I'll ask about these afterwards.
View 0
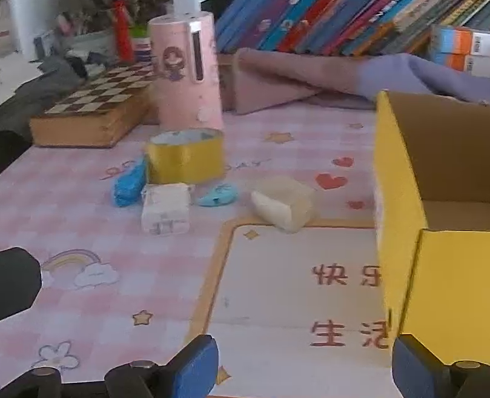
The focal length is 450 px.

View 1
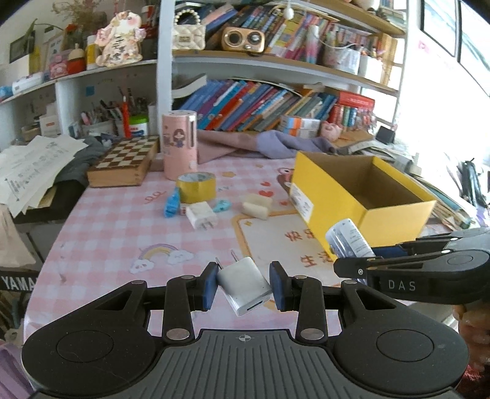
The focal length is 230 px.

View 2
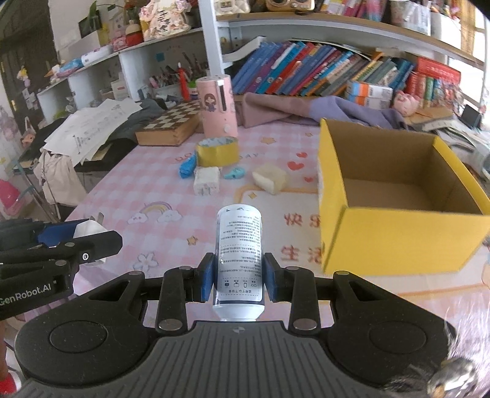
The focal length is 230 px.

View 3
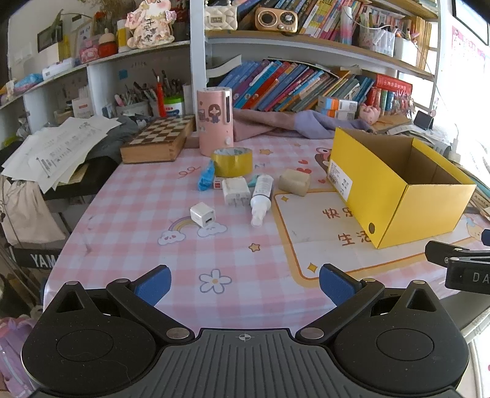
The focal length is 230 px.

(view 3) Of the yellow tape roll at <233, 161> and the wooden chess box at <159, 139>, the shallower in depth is the yellow tape roll.
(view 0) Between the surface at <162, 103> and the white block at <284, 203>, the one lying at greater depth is the surface at <162, 103>.
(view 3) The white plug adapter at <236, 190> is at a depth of 393 millimetres.
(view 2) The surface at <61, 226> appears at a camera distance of 149 millimetres.
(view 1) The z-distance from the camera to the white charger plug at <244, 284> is 131 millimetres.
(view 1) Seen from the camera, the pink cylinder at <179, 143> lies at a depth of 503 millimetres.
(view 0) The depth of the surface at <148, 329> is 337 millimetres.
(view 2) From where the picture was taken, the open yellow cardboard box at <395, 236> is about 199 millimetres away.
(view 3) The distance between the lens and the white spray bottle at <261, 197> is 366 millimetres.
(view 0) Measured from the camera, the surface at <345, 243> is 405 millimetres away.
